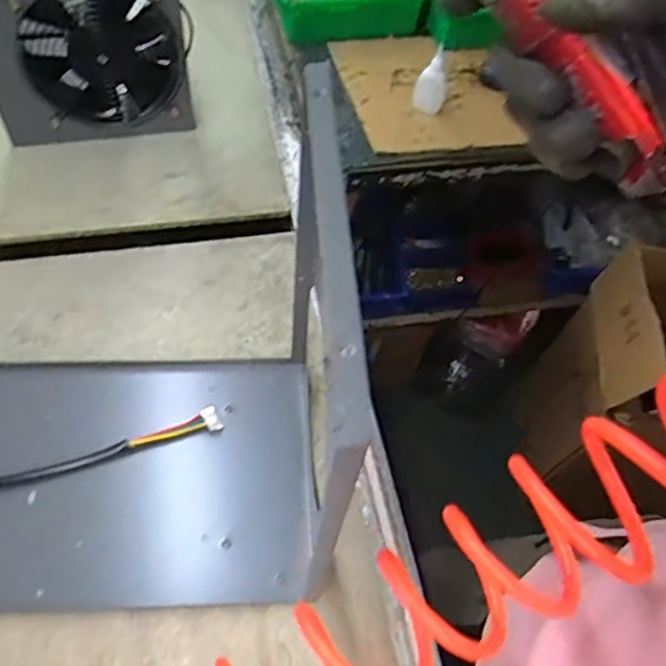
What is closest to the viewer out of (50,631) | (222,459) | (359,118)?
(50,631)

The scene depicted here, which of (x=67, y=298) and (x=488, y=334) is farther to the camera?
(x=488, y=334)

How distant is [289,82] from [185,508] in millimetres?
714

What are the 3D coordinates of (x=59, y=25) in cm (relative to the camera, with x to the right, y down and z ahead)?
(-34.1, -38.0, 76.2)

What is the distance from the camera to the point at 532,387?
1.596 metres

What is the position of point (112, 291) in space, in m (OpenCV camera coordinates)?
(-0.274, -0.050, 0.753)

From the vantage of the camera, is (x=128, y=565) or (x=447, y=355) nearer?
(x=128, y=565)

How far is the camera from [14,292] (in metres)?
0.724

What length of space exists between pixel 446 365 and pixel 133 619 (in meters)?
1.156

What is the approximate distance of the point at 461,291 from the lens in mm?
1362

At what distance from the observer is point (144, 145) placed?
0.916 metres

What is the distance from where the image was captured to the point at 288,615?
552 millimetres

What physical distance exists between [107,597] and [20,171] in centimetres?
59.9

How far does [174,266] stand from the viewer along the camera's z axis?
30.73 inches

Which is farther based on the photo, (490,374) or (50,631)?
(490,374)

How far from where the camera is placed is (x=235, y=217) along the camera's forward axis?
0.847 metres

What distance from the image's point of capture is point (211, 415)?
638mm

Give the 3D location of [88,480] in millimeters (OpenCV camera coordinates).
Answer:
(-249, 152, 611)

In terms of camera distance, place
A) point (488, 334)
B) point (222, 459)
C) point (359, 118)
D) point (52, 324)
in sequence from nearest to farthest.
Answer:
point (222, 459) → point (52, 324) → point (359, 118) → point (488, 334)

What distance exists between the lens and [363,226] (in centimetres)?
138.2

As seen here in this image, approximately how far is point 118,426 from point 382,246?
90.0cm

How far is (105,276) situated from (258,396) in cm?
26.2

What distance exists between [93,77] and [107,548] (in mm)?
629
